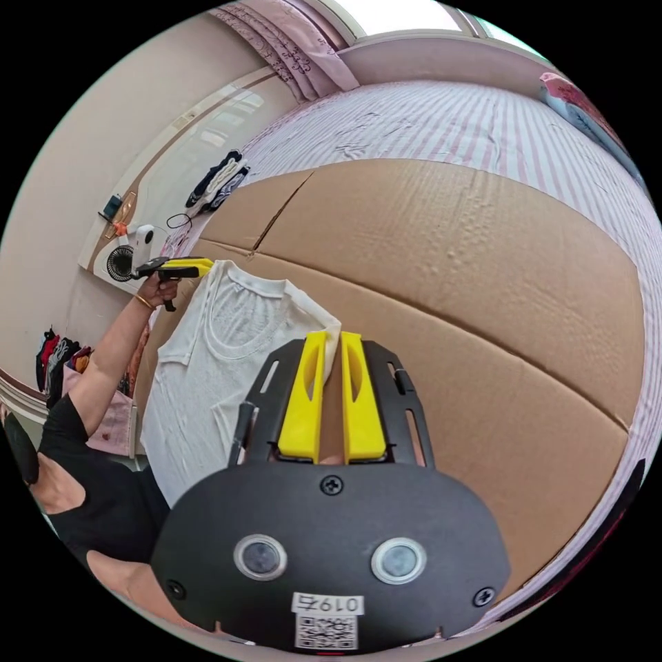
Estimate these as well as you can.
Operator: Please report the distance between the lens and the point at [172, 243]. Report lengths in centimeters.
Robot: 91.5 cm.
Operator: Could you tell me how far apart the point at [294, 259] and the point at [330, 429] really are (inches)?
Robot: 10.5 in.
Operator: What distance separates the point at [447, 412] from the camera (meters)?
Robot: 0.161 m.
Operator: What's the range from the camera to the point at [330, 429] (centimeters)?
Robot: 20.6 cm.
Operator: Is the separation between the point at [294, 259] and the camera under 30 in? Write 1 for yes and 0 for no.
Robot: 1
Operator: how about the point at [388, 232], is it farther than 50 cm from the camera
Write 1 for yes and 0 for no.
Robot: 0
